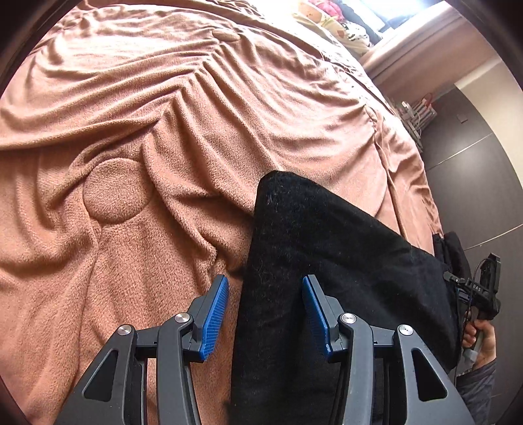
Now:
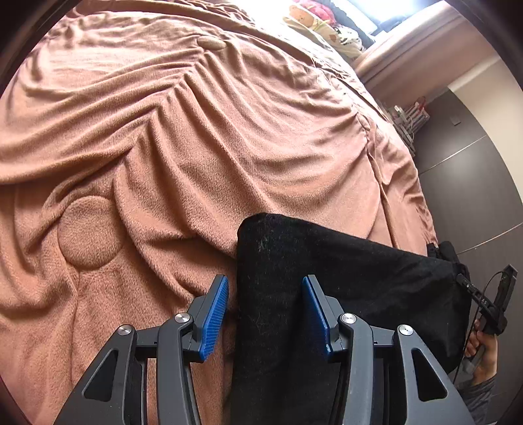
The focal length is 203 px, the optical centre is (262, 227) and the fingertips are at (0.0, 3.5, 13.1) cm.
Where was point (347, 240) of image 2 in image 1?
[353, 209]
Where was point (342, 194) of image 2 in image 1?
[351, 174]
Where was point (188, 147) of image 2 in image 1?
[211, 122]
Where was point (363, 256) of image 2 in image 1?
[363, 226]
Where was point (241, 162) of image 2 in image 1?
[259, 137]
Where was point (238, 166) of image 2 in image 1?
[257, 140]
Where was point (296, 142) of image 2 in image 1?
[308, 126]
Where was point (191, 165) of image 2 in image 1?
[215, 137]
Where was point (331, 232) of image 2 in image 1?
[339, 199]
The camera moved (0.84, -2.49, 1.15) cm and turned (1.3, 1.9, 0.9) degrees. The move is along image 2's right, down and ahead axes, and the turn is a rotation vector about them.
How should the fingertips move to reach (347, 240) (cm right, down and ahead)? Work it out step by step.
In image 1: (353, 209)
Lens distortion: too large to triangulate
Depth ≈ 14.0 cm
Right of the camera ≈ 6.3 cm
Down from the camera ≈ 0.9 cm
From the fingertips = (right, down, depth) − fingertips = (6.3, 0.9, 14.0) − (0.0, 3.5, 13.1) = (6.3, -2.6, 0.9) cm
Would closing now pinch that exact spot? no
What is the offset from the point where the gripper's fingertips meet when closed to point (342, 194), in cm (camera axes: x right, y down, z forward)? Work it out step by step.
In image 1: (351, 174)
Lens distortion: too large to triangulate
Depth ≈ 24.7 cm
Right of the camera ≈ 10.5 cm
Down from the camera ≈ -4.3 cm
From the fingertips = (right, down, depth) − fingertips = (10.5, -4.3, 24.7) − (0.0, 3.5, 13.1) = (10.5, -7.8, 11.6) cm
Would closing now pinch that exact spot? no
